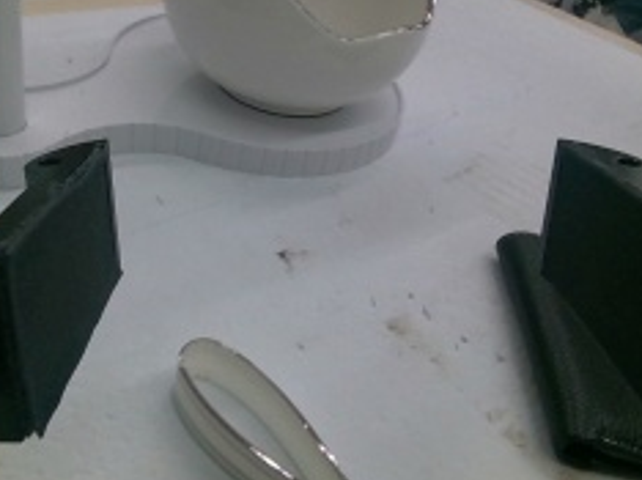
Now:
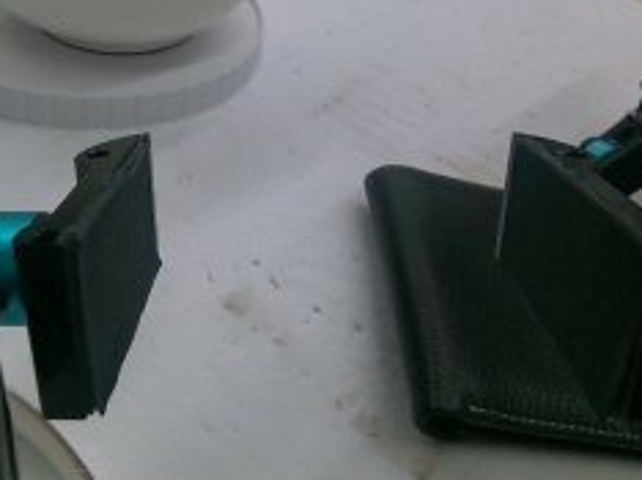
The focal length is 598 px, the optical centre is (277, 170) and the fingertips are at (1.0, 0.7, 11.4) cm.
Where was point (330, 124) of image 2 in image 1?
[463, 190]
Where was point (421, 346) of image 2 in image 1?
[560, 379]
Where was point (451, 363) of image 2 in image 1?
[585, 400]
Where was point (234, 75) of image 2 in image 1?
[382, 141]
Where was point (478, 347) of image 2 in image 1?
[610, 388]
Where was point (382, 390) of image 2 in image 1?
[526, 412]
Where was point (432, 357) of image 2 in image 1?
[567, 394]
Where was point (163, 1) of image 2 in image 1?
[339, 76]
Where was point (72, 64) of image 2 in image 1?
[252, 121]
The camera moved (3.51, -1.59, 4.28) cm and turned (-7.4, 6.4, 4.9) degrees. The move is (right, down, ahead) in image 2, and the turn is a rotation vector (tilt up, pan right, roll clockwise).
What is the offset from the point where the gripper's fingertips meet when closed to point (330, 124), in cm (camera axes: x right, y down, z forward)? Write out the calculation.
Same point in image 1: (463, 190)
Lens distortion: small
Without the rotation = (463, 190) rotated by (7.4, -6.4, -4.9) degrees = (390, 100)
Parallax in x = 390 − 330 = 60 px
Pixels from centre = 390 − 277 = 113 px
Depth = (focal length × move right − pixels from centre × move ahead) ÷ parallax = (598 × 3.51 − 113 × 4.28) ÷ 60 = (2098.98 − 483.64) ÷ 60 = 1615.34 ÷ 60 = 26.9 cm
Right of the camera = (x − centre x) × depth ÷ focal length = (330 − 277) × 26.9 ÷ 598 = 2.4 cm
Down from the camera = (y − centre y) × depth ÷ focal length = (124 − 170) × 26.9 ÷ 598 = -2.1 cm
Offset = (right, down, depth) − fingertips = (2.4, -2.1, 26.9) − (1.0, 0.7, 11.4) = (1.4, -2.8, 15.5) cm
Is that point where the fingertips would close? no
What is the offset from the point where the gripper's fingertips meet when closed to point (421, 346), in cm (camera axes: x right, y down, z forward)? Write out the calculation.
Same point in image 1: (560, 379)
Lens distortion: small
Without the rotation = (560, 379) rotated by (7.4, -6.4, -4.9) degrees = (487, 268)
Parallax in y = 268 − 346 = -78 px
Pixels from centre = 268 − 170 = 98 px
Depth = (focal length × move down − pixels from centre × move ahead) ÷ parallax = (598 × (-1.59) − 98 × 4.28) ÷ (-78) = (-950.82 − 419.44) ÷ (-78) = -1370.26 ÷ (-78) = 17.6 cm
Right of the camera = (x − centre x) × depth ÷ focal length = (421 − 277) × 17.6 ÷ 598 = 4.2 cm
Down from the camera = (y − centre y) × depth ÷ focal length = (346 − 170) × 17.6 ÷ 598 = 5.2 cm
Offset = (right, down, depth) − fingertips = (4.2, 5.2, 17.6) − (1.0, 0.7, 11.4) = (3.2, 4.5, 6.2) cm
Is that point where the fingertips would close? no
